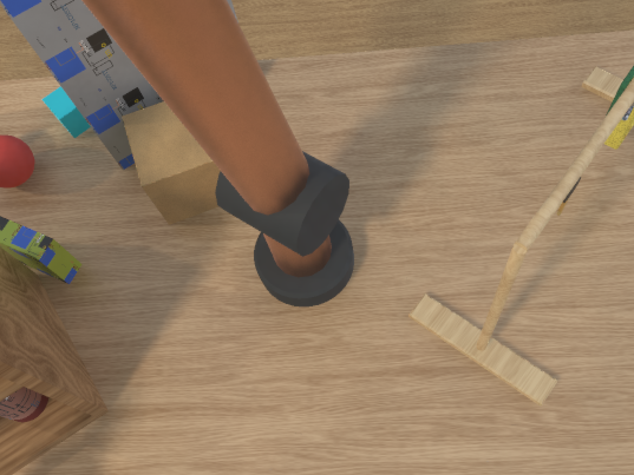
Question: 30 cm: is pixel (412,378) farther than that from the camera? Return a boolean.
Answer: true

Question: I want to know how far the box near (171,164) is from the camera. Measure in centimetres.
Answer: Depth: 71.4 cm.

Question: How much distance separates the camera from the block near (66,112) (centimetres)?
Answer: Depth: 82.5 cm.

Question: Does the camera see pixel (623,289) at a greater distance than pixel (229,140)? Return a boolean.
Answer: true

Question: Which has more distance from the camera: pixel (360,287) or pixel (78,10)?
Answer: Pixel (360,287) is the farther one.

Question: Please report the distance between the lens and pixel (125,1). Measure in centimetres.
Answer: Roughly 30.7 cm.

